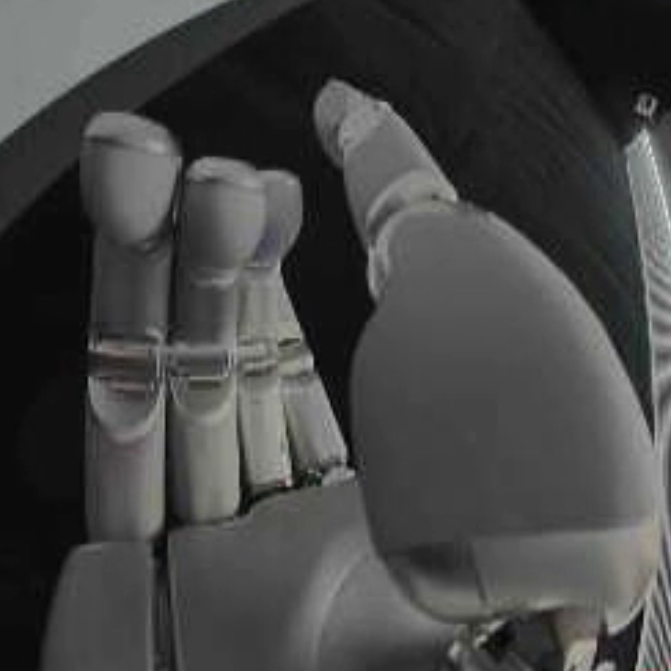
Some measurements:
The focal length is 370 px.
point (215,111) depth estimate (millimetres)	708
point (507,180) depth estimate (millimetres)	1131
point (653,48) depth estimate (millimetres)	1631
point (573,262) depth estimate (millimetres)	1182
